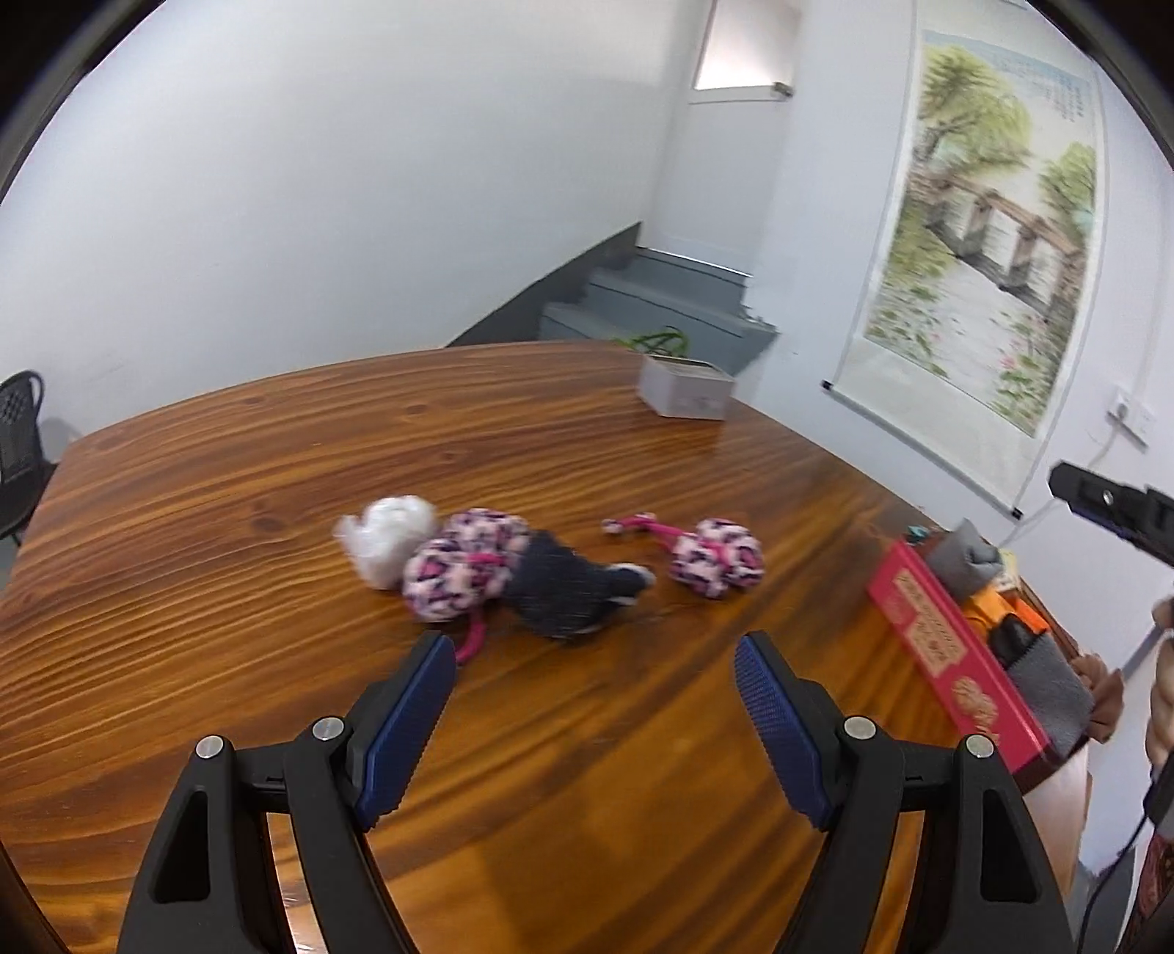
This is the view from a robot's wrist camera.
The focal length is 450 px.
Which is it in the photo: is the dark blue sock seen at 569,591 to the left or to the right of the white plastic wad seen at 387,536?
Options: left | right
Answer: right
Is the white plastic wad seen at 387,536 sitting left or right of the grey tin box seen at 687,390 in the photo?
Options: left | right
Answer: left
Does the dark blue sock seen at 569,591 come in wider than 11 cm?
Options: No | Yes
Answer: No
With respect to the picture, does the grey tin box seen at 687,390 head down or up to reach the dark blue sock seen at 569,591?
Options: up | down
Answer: down
